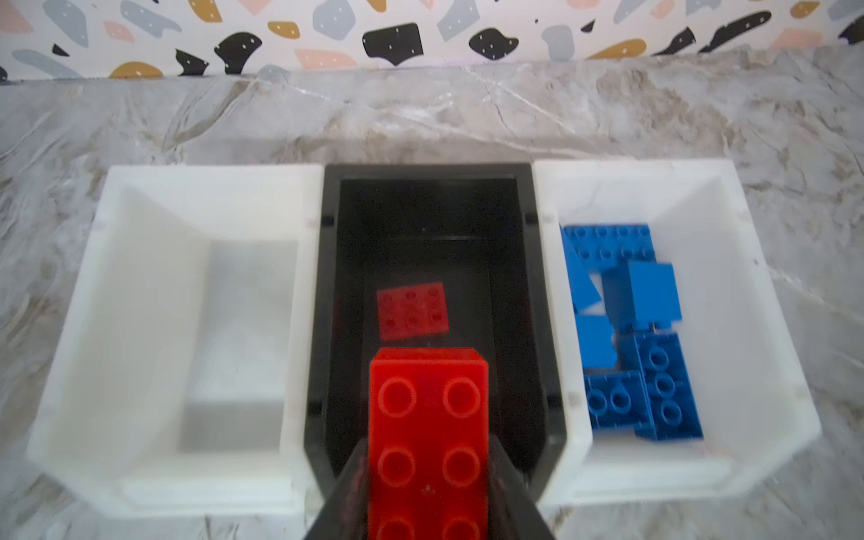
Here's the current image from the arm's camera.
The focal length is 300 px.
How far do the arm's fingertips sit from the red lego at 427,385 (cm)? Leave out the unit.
3.1
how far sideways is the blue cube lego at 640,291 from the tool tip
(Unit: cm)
right: 14.7
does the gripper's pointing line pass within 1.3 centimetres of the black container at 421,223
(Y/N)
N
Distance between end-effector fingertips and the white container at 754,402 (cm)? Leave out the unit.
18.7
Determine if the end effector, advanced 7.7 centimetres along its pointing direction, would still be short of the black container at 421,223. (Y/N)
Y
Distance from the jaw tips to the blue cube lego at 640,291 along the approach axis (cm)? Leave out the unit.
11.7
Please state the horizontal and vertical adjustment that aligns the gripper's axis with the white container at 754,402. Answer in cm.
right: 17.6 and down: 3.6
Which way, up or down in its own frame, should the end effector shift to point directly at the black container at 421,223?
up
